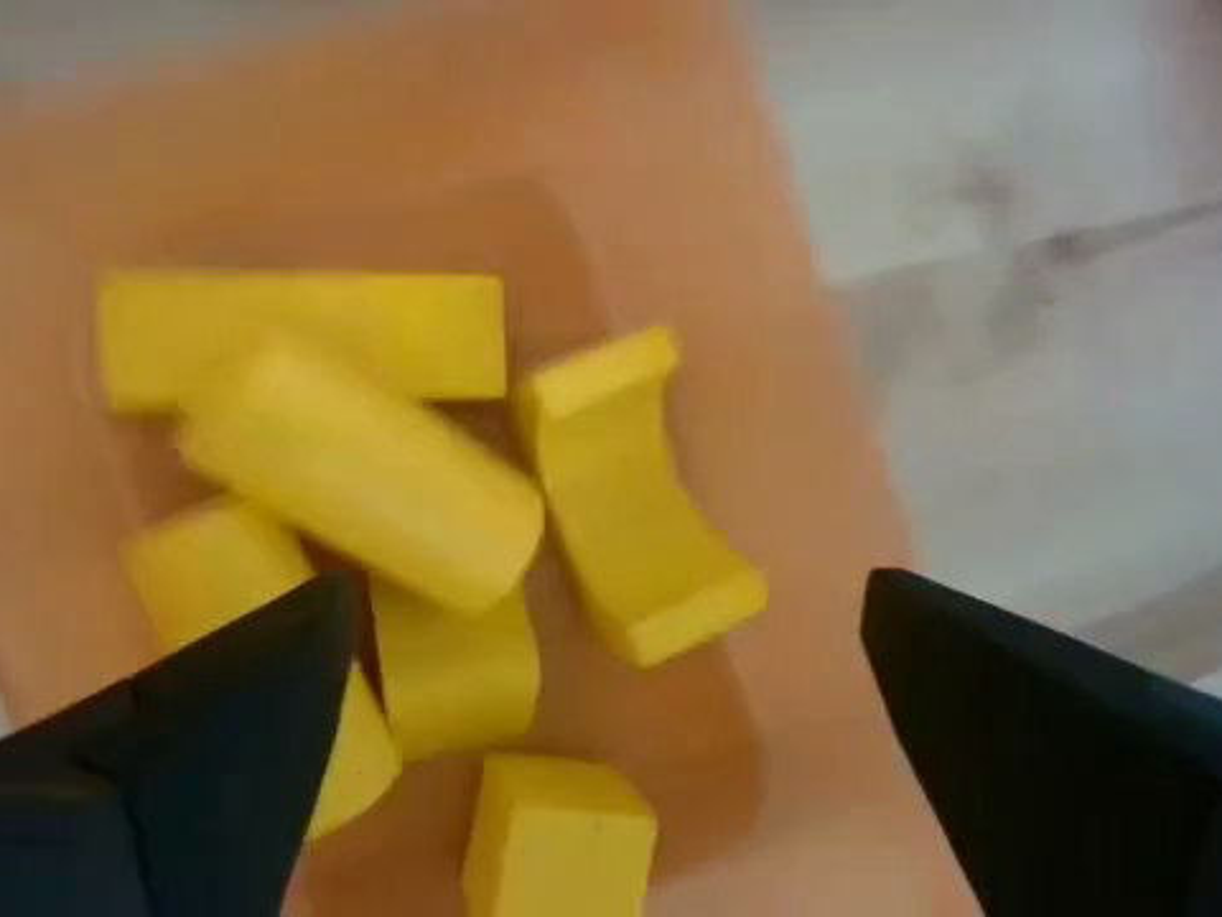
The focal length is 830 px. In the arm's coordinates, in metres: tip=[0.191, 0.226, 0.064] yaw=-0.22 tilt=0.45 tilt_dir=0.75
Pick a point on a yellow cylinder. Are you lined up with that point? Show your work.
Yellow cylinder: at (311, 441)
Where the gripper would land: (533, 579)
Gap right in the picture ≈ -0.038 m
Gap up in the picture ≈ 0.024 m
Picture right, in the arm's axes = (cos(yaw), sin(yaw)) = (cos(-0.22), sin(-0.22)) = (0.976, -0.218)
Picture up, in the arm's axes = (-sin(yaw), cos(yaw)) = (0.218, 0.976)
Move = gap right × picture right + gap up × picture up = -0.038 × (0.976, -0.218) + 0.024 × (0.218, 0.976) = (-0.032, 0.032) m
Target = tip + move = (0.191, 0.226) + (-0.032, 0.032) = (0.159, 0.258) m
Length of the move = √((-0.032)² + 0.032²) = 0.045 m
Lined up (within 0.02 m)? 0.045 ≥ 0.02, so no
